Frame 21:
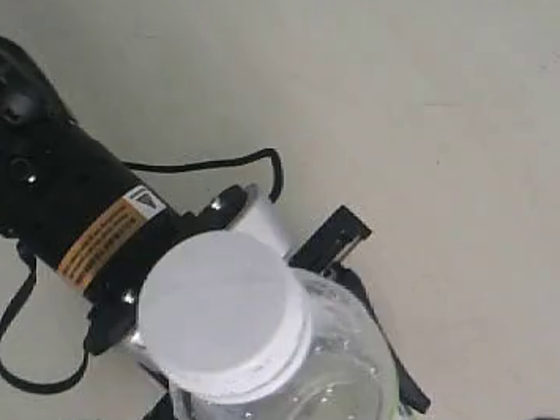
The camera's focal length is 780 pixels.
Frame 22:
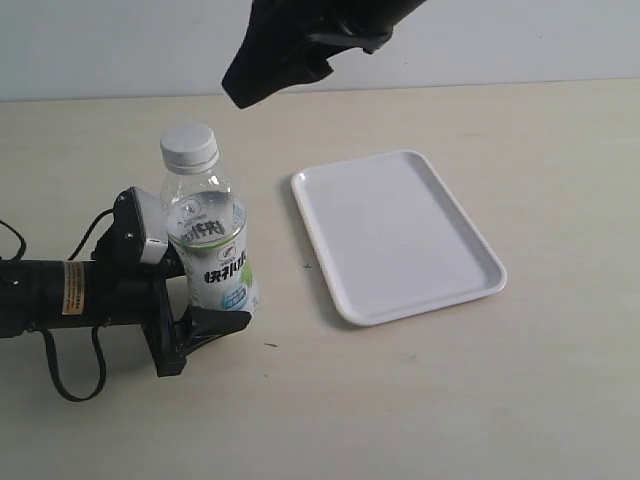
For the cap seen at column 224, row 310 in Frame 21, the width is 4 cm.
